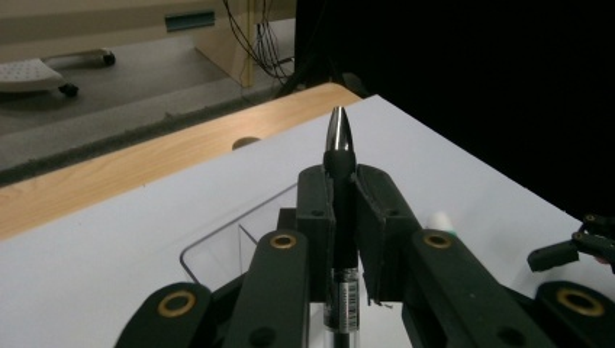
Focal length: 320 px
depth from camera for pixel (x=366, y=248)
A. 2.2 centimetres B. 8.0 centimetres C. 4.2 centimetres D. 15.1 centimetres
B. 8.0 centimetres

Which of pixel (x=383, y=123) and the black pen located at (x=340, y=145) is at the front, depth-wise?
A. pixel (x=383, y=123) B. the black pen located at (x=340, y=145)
B. the black pen located at (x=340, y=145)

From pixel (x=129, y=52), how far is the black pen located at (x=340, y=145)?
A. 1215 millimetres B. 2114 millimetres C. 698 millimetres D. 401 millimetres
B. 2114 millimetres

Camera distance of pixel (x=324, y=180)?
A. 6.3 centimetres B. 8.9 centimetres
B. 8.9 centimetres

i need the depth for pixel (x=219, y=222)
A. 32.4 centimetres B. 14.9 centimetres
A. 32.4 centimetres

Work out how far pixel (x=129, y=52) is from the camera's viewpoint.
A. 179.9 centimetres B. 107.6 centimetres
A. 179.9 centimetres

